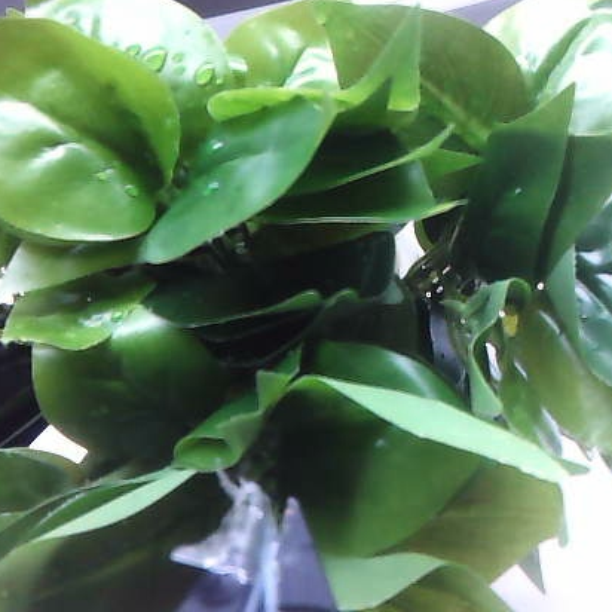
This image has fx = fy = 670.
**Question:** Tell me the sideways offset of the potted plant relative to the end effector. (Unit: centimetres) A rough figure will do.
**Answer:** 4 centimeters left

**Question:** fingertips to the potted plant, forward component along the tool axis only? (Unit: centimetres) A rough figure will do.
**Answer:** 9 centimeters

